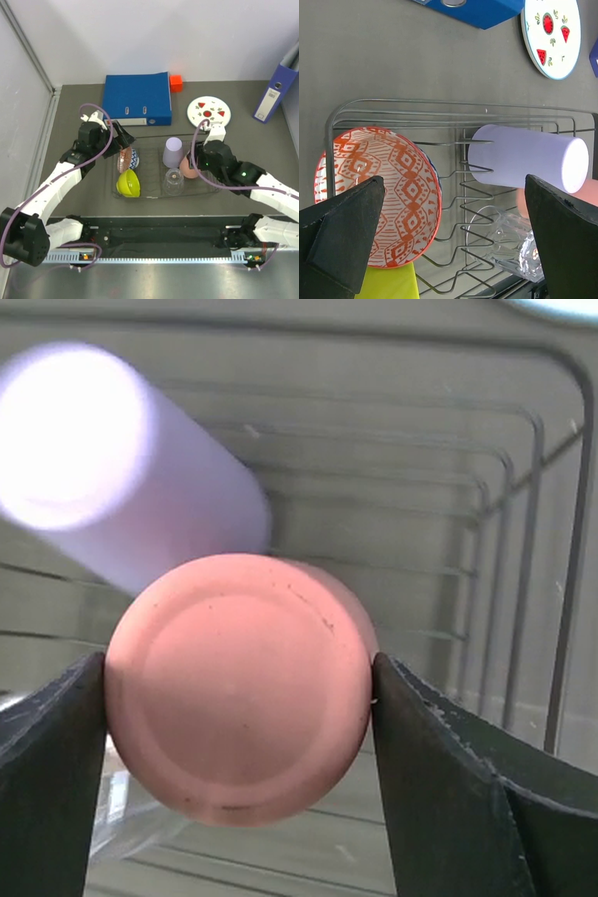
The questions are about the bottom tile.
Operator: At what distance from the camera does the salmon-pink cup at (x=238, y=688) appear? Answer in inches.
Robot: 5.0 in.
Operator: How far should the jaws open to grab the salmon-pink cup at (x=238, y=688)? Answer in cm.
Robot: 5.7 cm.
